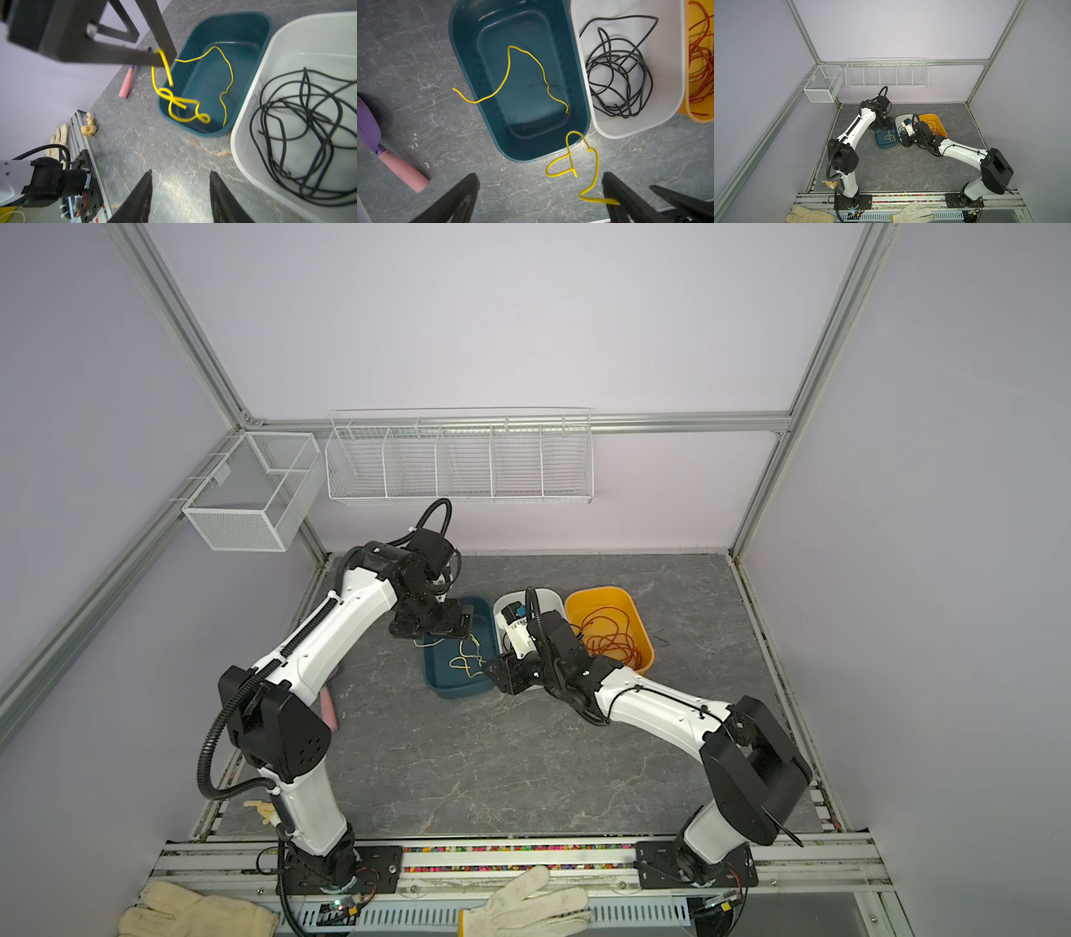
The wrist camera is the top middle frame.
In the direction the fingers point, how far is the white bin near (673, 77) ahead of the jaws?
15 cm.
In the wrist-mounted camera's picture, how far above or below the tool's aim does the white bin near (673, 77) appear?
Up: 4 cm.
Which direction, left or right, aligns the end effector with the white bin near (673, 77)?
Right.
